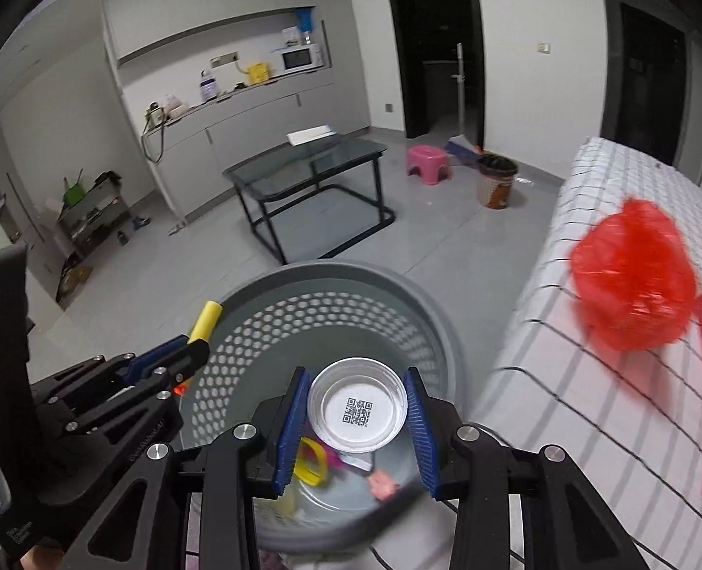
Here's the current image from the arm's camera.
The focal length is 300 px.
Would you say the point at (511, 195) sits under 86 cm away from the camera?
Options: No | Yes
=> No
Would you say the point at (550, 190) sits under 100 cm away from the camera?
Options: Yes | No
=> No
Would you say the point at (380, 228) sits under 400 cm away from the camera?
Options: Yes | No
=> Yes
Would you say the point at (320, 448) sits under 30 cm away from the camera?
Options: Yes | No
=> No
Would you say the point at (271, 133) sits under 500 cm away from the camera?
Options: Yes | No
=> Yes
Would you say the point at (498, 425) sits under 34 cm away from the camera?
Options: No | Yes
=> Yes
